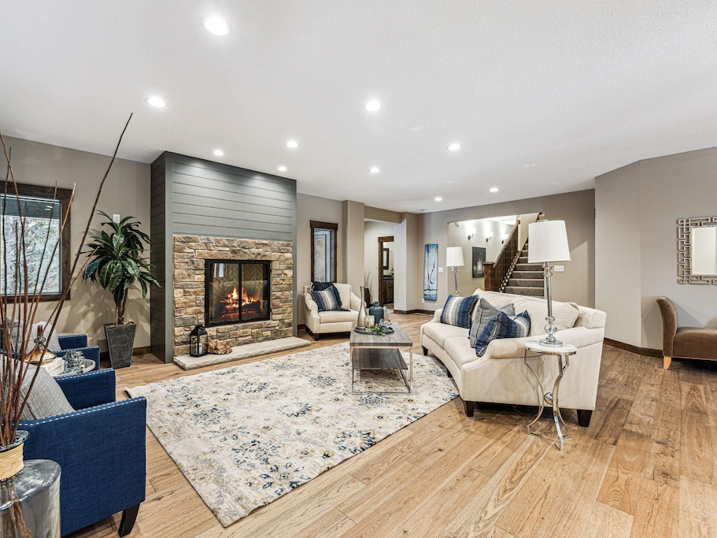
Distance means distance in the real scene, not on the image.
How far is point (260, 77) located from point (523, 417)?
11.1 ft

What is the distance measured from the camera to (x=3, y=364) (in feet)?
3.11

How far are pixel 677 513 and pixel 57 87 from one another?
493cm

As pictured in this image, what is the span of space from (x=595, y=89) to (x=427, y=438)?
9.85 feet

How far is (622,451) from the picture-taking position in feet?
7.96

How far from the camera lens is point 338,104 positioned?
3.07 metres

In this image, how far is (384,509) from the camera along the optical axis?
182 cm

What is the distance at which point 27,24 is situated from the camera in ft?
6.67

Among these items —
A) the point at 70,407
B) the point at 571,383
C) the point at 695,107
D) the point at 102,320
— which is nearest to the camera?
the point at 70,407

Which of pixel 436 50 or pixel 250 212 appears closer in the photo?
pixel 436 50

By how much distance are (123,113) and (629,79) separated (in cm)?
424

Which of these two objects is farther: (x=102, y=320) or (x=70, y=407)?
(x=102, y=320)

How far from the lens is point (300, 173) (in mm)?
5252

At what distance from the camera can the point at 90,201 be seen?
418 centimetres

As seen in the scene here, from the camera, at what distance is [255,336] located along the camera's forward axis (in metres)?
5.20

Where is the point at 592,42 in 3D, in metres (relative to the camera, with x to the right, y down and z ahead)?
(1.49, -1.45, 2.33)

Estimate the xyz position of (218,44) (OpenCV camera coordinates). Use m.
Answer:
(-0.91, -1.46, 2.24)

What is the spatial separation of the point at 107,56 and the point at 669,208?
617 centimetres

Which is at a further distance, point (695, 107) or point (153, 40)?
point (695, 107)

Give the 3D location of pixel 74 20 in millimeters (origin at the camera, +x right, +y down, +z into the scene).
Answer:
(-1686, -1473, 2005)

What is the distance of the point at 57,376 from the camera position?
1979 millimetres

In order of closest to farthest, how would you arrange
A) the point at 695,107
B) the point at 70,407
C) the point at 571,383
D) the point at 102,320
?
the point at 70,407
the point at 571,383
the point at 695,107
the point at 102,320

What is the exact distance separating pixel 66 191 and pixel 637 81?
5.71 metres
